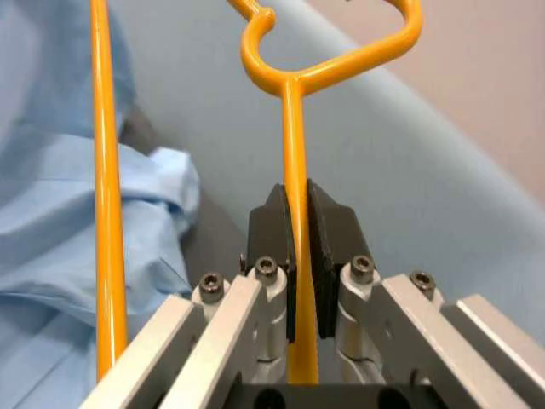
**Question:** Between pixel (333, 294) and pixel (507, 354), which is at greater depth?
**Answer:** pixel (333, 294)

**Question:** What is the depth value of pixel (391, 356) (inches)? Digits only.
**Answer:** 2.9

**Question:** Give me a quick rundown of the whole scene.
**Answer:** A gripper with black fingertips is around a yellow-orange rod that opens into a curved shape at the top. Another rod of the same colour stands to the left, by some crumpled light blue fabric. The background is a plain grey-blue surface with a pinkish-beige area at the upper right.

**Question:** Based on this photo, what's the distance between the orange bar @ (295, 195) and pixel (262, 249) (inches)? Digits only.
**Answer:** 1.3

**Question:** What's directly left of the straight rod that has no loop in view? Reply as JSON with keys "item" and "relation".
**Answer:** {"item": "light blue crumpled fabric", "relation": "left of the straight rod"}

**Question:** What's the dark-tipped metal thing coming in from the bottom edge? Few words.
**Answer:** a two-finger robot gripper

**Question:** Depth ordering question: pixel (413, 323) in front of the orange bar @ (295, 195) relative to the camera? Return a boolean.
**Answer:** true

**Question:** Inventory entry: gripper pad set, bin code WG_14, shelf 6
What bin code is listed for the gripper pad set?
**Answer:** WG_14

